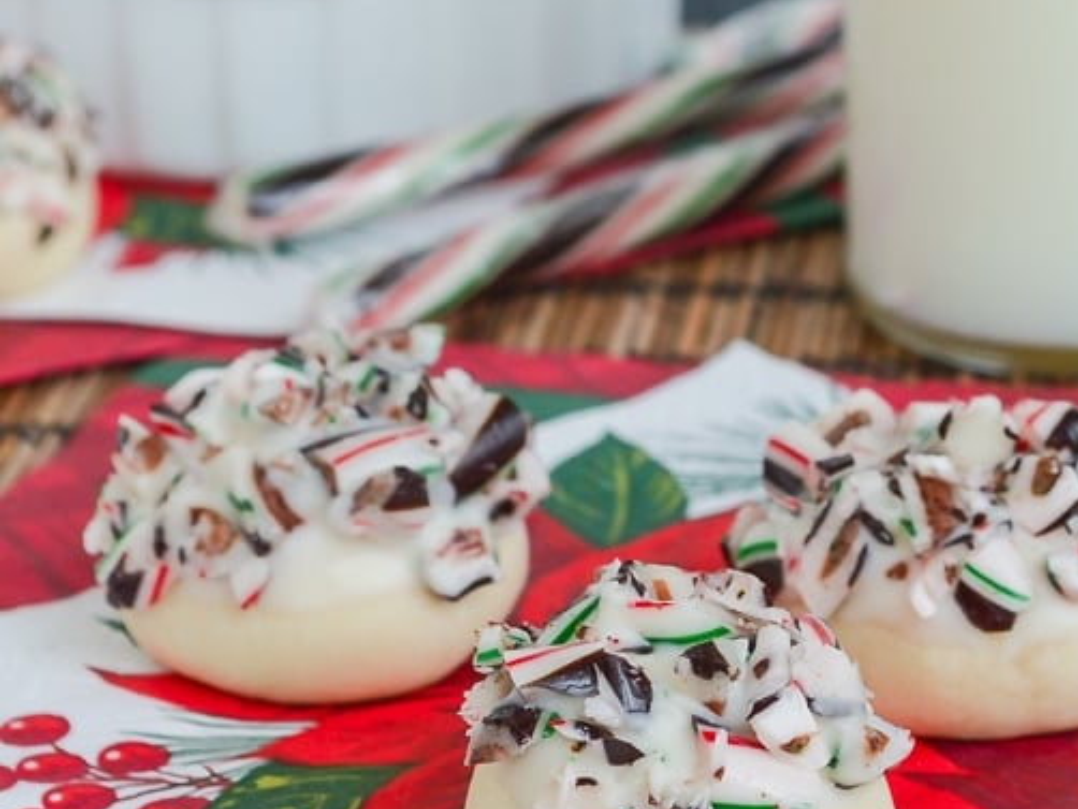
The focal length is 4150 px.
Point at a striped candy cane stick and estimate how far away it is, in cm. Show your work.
Position in the image: (533, 138)
Edges: (215, 232), (838, 31)
Span in the image = √((838 − 215)² + (232 − 31)²) = 655 px
Real span ≈ 8.4 cm
Depth = focal length × real span / span in the image = 4150 × 8.4 / 655 = 53.2 cm
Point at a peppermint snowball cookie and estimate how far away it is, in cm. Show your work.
Position in the image: (318, 518)
Edges: (95, 565), (542, 475)
Span in the image = √((542 − 95)² + (565 − 475)²) = 456 px
Real span ≈ 4.5 cm
Depth = focal length × real span / span in the image = 4150 × 4.5 / 456 = 41.0 cm
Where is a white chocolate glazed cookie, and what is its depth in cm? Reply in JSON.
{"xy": [975, 559], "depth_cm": 39.2}
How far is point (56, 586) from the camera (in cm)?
42.9
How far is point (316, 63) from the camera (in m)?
0.54
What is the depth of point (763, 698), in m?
0.36
